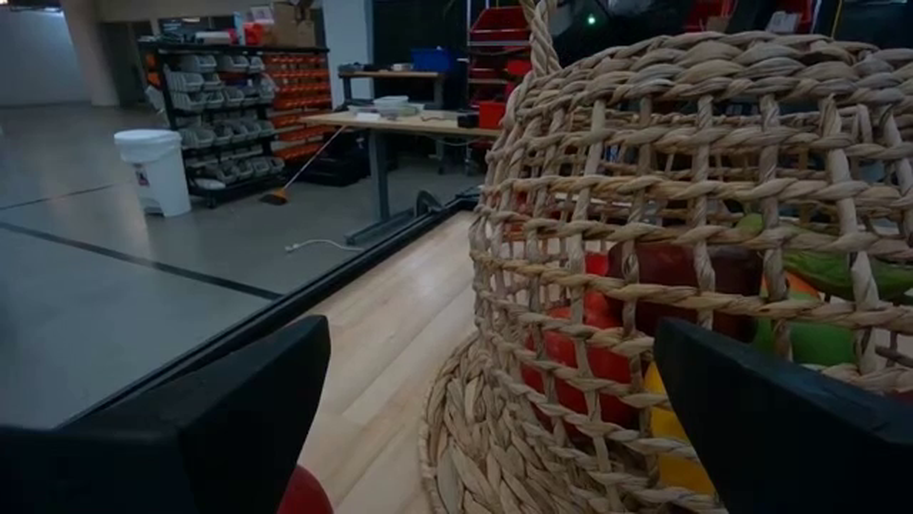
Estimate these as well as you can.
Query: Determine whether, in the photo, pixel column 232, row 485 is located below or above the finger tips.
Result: Pixel column 232, row 485 appears below the finger tips in the photo.
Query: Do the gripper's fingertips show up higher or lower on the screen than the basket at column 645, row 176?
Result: In the image, the gripper's fingertips appear lower than the basket at column 645, row 176.
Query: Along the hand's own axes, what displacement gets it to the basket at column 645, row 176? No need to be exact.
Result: Right 3 inches, up 1 inch and forward 4 inches.
